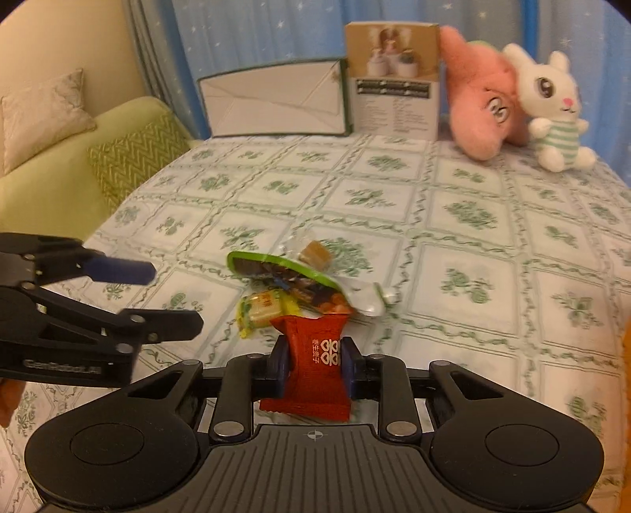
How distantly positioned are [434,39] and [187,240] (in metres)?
0.401

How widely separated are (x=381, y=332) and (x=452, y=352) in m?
0.047

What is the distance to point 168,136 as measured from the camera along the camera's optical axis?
993mm

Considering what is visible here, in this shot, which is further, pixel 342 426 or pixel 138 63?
pixel 138 63

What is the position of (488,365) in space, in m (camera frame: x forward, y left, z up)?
(0.151, -0.105, -0.056)

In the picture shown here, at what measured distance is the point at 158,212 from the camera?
33.1 cm

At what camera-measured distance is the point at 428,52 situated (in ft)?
0.967

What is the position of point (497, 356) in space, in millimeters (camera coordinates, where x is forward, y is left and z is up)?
(153, -114, -51)

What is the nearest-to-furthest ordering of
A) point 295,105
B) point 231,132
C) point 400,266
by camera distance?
point 400,266
point 295,105
point 231,132

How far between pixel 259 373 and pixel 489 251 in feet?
0.684

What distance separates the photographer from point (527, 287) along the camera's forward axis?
0.600 feet

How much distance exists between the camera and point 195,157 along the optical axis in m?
0.445

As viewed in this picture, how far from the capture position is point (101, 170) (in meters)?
0.870

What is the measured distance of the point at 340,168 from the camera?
339mm

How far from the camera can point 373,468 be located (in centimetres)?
4.5

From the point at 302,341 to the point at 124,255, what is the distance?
0.256 metres

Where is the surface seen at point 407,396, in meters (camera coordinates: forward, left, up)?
(0.070, -0.024, -0.032)

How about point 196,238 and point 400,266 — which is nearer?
point 400,266

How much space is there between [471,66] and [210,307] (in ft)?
1.455

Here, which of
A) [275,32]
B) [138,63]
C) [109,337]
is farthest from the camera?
[138,63]

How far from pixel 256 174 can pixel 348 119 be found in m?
0.173

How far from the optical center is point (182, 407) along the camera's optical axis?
0.065 m

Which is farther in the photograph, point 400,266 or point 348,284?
point 400,266
